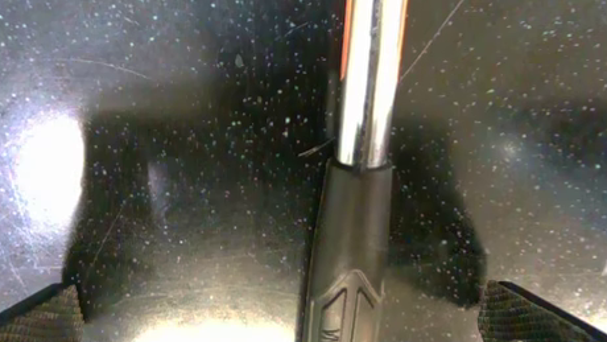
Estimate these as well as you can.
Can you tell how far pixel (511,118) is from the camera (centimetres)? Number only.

9.4

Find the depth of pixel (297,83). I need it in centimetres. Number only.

8.8

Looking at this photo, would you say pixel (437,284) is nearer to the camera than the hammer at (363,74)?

Nope.

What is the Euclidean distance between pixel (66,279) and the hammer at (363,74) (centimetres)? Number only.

8.1

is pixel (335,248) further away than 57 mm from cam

Yep.

